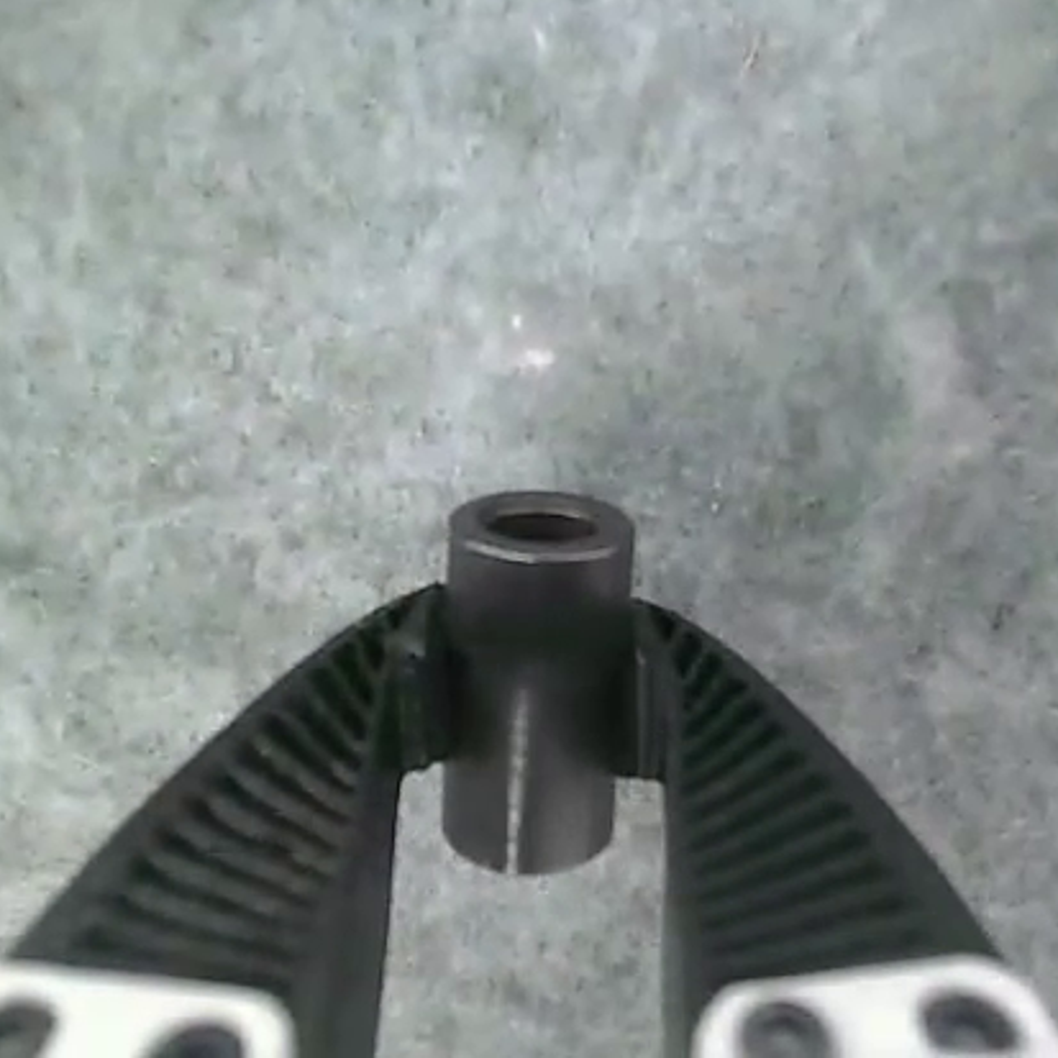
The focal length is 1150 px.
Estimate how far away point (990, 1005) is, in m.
0.076
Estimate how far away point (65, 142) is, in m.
0.148
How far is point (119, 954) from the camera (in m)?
0.079
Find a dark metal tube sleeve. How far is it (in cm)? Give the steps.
Position in the image: (536, 603)
Edges: (531, 872), (541, 493)
Size in the image = sqrt((541 - 531)^2 + (872 - 493)^2) = 379 px
Real size ≈ 3.9 cm
Distance = focal length * real size / size in the image = 1150 * 3.9 / 379 = 11.8 cm
